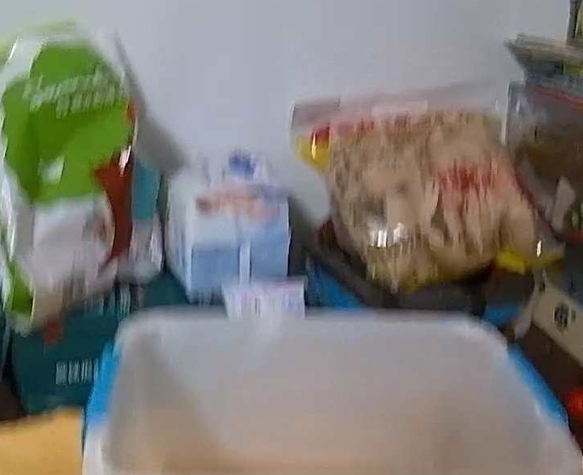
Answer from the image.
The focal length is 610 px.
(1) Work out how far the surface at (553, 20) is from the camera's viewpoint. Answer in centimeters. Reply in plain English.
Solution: The surface at (553, 20) has a depth from the camera of 76.3cm.
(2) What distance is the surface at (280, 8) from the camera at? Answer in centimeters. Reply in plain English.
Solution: Relative to the camera, the surface at (280, 8) sits at a depth of 67.1cm.
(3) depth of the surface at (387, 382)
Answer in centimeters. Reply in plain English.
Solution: Seen from the camera, the surface at (387, 382) lies at a depth of 45.1cm.
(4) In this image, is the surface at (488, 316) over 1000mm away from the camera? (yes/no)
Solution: No
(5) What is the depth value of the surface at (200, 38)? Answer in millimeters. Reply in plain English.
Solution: The camera sees the surface at (200, 38) at a depth of 660mm.
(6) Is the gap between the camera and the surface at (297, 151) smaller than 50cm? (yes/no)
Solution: No
